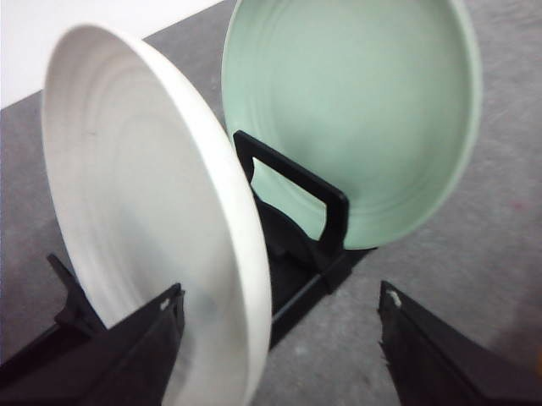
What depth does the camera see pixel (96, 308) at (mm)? approximately 262 millimeters
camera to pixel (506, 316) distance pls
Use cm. approximately 25.4 centimeters
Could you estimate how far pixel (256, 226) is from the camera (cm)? approximately 13.4 centimeters
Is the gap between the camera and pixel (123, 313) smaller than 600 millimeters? yes
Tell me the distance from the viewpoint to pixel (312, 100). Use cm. approximately 29.6 centimeters
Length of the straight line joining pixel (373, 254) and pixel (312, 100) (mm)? approximately 128 millimeters
